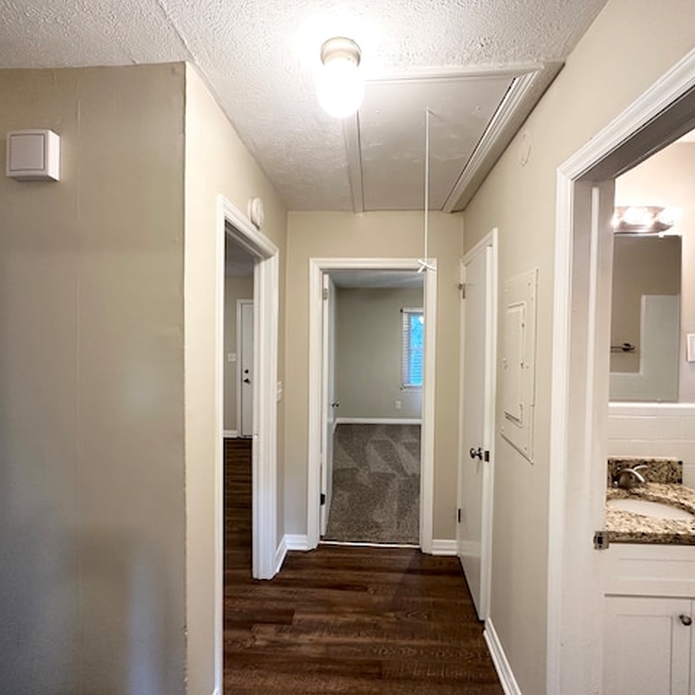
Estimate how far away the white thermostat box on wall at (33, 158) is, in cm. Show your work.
Edge pixels: (5, 155), (60, 155)
True span ≈ 17.3 cm
Span in the image = 60 − 5 = 55 px
Focal length ≈ 390 px
Distance = focal length × true span / span in the image = 390 × 17.3 / 55 = 122.7 cm
